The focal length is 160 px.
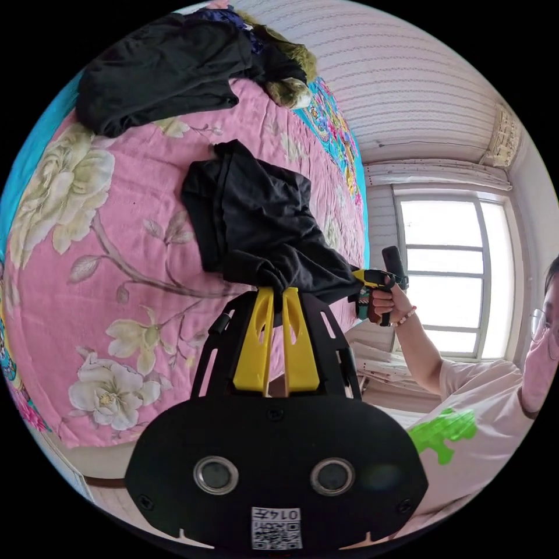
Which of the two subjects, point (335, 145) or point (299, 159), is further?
point (335, 145)

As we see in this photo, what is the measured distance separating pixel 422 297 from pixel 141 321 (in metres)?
2.560

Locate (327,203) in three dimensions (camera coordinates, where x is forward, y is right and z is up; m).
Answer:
(0.607, 0.190, 0.332)

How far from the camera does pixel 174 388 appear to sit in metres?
0.181

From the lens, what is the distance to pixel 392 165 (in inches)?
61.35

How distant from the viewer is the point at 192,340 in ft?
0.692

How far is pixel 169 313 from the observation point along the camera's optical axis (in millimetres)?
177

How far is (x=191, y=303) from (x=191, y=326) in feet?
0.116

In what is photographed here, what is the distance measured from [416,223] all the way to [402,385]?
2.146 meters

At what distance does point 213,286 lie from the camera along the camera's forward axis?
0.231 meters

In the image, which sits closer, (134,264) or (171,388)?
(134,264)

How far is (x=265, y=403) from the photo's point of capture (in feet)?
0.161

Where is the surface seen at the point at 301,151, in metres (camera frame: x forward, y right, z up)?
(0.438, 0.069, 0.447)

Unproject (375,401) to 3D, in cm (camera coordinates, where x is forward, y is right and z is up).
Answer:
(154.8, 120.2, -148.2)

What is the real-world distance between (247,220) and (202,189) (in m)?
0.089

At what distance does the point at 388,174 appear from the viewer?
161.5 centimetres

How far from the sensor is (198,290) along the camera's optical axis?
0.211m

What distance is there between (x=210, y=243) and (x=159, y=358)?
177mm

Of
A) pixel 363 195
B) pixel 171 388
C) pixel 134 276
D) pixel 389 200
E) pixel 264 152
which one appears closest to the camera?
pixel 134 276

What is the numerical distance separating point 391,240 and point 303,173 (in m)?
1.929

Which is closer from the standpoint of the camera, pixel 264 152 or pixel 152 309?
pixel 152 309

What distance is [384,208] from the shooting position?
182.3 cm

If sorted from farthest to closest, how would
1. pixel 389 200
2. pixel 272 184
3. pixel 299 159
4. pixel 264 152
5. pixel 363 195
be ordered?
pixel 389 200, pixel 363 195, pixel 299 159, pixel 264 152, pixel 272 184
